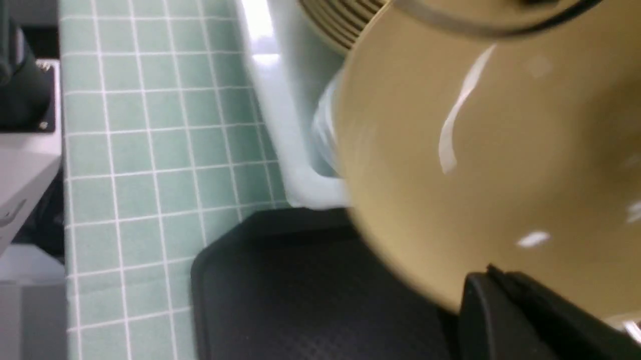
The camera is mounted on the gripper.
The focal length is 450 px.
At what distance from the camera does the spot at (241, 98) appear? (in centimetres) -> 52.8 cm
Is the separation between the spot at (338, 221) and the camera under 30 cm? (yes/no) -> no
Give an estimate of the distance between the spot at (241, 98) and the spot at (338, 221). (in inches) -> 7.3 in
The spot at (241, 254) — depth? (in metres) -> 0.462 m
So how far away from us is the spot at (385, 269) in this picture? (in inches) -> 19.7 in
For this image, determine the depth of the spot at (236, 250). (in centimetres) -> 45.7 cm
